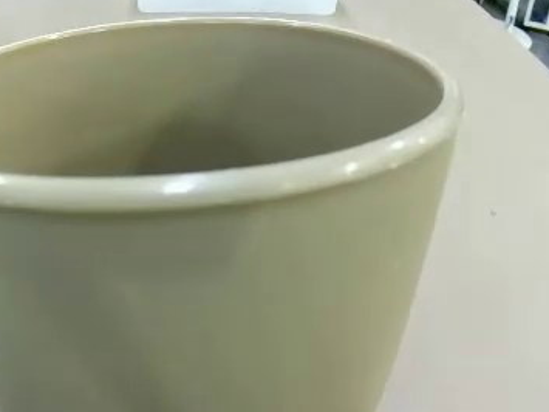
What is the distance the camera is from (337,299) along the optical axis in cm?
6.3

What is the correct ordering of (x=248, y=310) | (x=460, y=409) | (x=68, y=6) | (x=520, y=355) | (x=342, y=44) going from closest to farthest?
(x=248, y=310), (x=342, y=44), (x=460, y=409), (x=520, y=355), (x=68, y=6)

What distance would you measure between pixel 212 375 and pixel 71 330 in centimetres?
1.7

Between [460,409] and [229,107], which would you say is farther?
[460,409]

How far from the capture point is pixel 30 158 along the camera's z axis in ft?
0.340

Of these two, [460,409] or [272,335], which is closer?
[272,335]

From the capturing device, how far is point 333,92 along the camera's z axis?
4.25 inches

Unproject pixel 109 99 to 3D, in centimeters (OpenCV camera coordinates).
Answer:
(-3.4, -2.2, 11.2)

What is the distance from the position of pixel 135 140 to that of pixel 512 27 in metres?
3.340

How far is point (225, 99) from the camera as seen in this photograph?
11.7 cm

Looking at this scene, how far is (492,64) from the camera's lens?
491 millimetres

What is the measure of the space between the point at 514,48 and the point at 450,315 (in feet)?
1.253

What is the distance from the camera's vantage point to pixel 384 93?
0.323 ft

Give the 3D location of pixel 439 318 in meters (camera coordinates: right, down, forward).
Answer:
(0.081, 0.053, 0.260)

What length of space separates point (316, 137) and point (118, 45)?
4.4 centimetres

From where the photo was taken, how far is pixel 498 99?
438mm

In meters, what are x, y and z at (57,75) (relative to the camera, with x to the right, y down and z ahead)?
(-0.042, -0.026, 0.103)

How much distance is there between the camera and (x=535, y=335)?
256mm

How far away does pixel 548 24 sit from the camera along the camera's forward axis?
3049mm

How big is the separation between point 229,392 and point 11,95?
7.1 cm

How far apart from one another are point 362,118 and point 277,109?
0.78 inches

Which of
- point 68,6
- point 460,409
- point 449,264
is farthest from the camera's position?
point 68,6

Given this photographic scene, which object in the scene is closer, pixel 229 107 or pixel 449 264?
pixel 229 107
